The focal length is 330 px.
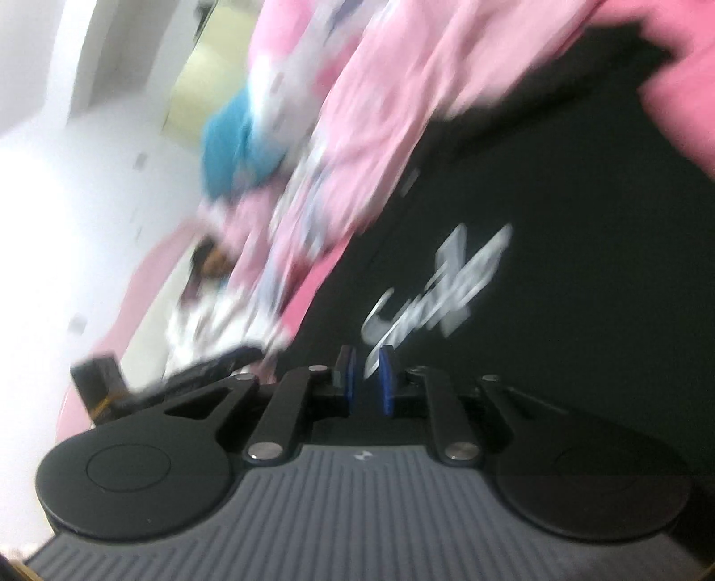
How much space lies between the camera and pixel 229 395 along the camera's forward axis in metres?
0.08

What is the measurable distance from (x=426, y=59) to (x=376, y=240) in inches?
10.32

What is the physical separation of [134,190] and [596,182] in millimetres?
2133

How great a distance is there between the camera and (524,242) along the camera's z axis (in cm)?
19.7

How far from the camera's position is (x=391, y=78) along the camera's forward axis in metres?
0.45

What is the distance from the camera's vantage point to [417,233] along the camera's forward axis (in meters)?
0.35

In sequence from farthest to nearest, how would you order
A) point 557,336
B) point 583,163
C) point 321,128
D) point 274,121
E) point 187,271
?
point 187,271 → point 274,121 → point 321,128 → point 583,163 → point 557,336

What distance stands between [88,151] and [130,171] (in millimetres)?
397

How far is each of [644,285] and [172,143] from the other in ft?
8.61

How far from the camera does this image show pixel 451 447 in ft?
0.18

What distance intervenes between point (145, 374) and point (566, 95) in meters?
1.43

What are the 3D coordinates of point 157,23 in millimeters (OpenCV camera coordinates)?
(-1711, -2077, 1788)

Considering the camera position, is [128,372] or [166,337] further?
[166,337]

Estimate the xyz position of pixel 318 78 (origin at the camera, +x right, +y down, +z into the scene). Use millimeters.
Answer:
(-96, -430, 646)

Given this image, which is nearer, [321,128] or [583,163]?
[583,163]

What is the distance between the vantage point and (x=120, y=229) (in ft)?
4.64

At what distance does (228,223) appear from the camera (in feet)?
3.51

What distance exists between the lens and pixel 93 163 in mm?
1499

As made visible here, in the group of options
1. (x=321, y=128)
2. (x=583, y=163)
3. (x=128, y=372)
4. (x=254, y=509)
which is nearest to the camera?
(x=254, y=509)

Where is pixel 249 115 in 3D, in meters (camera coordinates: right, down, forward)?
(-0.289, -0.400, 0.754)

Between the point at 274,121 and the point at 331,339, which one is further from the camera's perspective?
the point at 274,121

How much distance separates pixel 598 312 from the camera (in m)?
0.13

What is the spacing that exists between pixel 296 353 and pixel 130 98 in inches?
113.77
